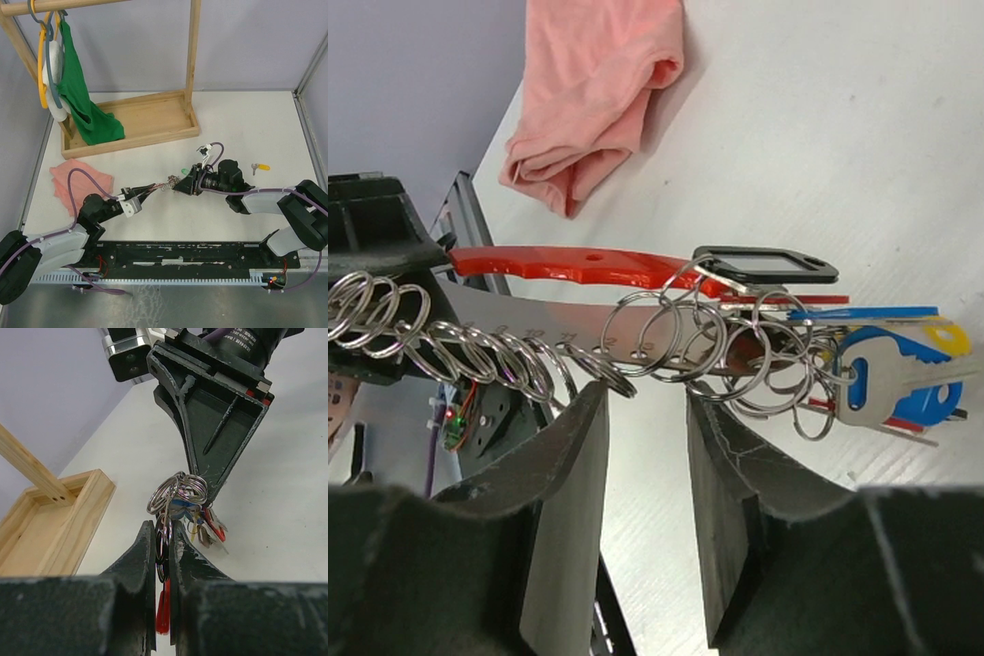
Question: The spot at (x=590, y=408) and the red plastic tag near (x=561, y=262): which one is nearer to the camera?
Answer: spot at (x=590, y=408)

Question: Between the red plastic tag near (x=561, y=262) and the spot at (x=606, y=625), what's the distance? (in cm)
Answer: 21.2

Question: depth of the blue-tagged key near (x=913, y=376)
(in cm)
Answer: 15.1

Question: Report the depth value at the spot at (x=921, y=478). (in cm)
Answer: 18.5

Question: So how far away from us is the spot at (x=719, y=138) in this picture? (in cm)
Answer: 31.2

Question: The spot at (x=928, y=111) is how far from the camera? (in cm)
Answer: 21.6

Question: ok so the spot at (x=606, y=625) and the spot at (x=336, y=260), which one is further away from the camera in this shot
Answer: spot at (x=606, y=625)

